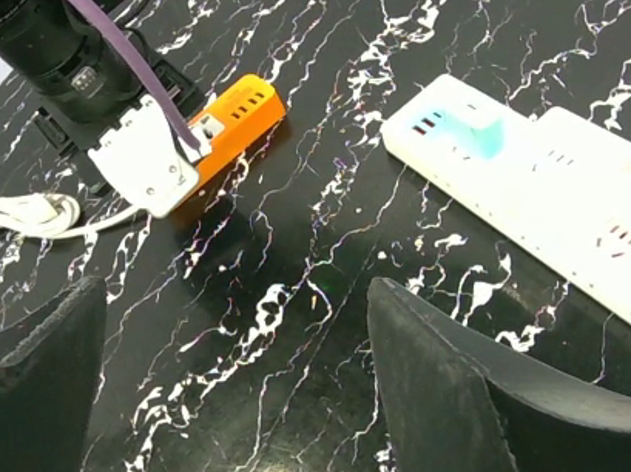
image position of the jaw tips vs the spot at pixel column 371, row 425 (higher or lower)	Higher
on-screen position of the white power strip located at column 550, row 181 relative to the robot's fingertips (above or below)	Above
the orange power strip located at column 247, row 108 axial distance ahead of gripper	37 cm
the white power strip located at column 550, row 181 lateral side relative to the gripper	Right
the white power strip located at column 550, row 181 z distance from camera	37 cm
